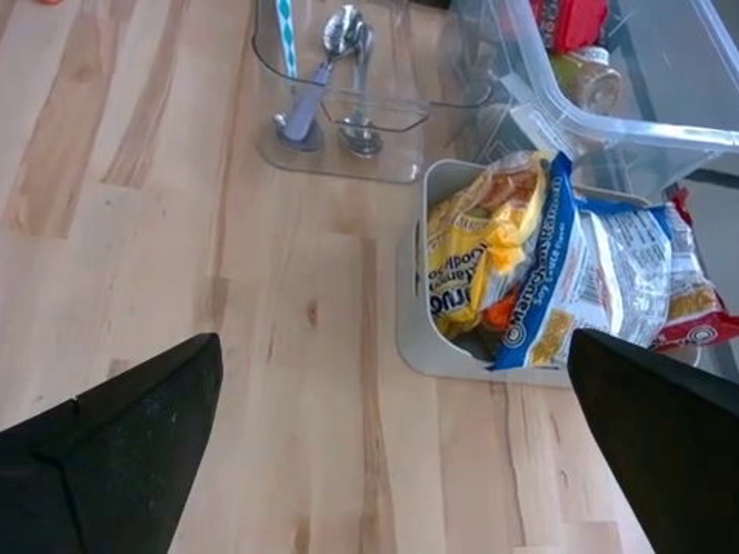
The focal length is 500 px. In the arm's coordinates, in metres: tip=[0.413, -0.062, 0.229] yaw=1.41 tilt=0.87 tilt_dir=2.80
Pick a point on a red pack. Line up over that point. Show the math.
Red pack: pixel (704, 325)
Where the gripper would land: (298, 477)
Offset right in the picture ≈ 0.241 m
Offset up in the picture ≈ 0.087 m
Picture right, in the arm's axes = (cos(yaw), sin(yaw)) = (cos(1.41), sin(1.41)) = (0.160, 0.987)
Picture up, in the arm's axes = (-sin(yaw), cos(yaw)) = (-0.987, 0.160)
Move = offset right × picture right + offset up × picture up = 0.241 × (0.160, 0.987) + 0.087 × (-0.987, 0.160) = (-0.047, 0.252) m
New position = tip + move = (0.413, -0.062) + (-0.047, 0.252) = (0.366, 0.190) m
Length of the move = √((-0.047)² + 0.252²) = 0.256 m
Lined up before the move (within 0.02 m)? 0.256 ≥ 0.02, so no
